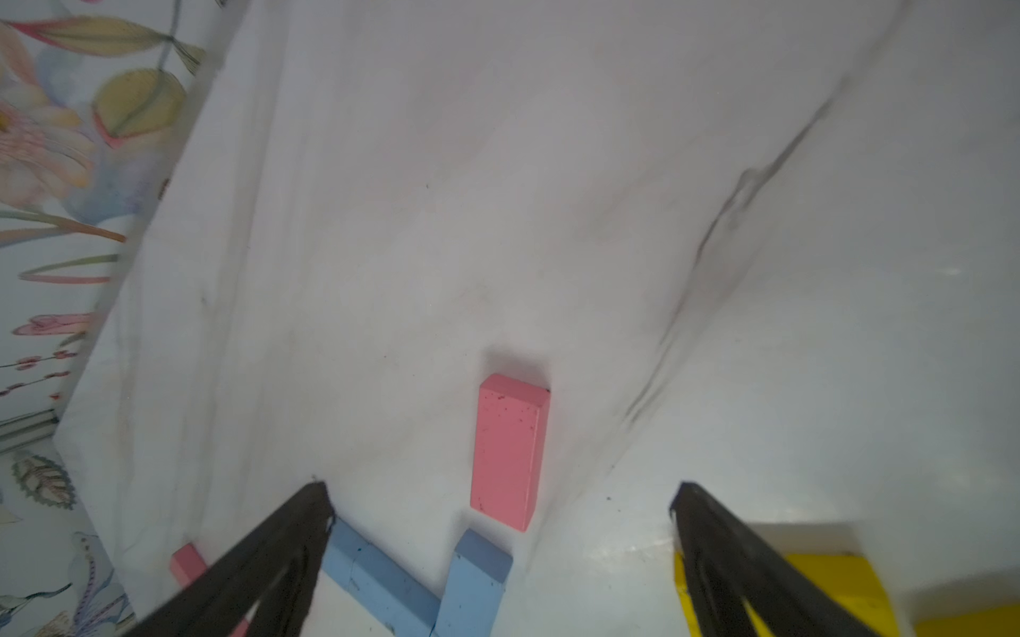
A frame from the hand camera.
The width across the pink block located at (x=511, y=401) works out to 3.1 centimeters.
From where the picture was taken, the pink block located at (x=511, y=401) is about 15.2 centimeters away.
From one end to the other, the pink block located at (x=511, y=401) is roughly 6.2 centimeters.
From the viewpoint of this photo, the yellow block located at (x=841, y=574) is 11.8 centimeters away.
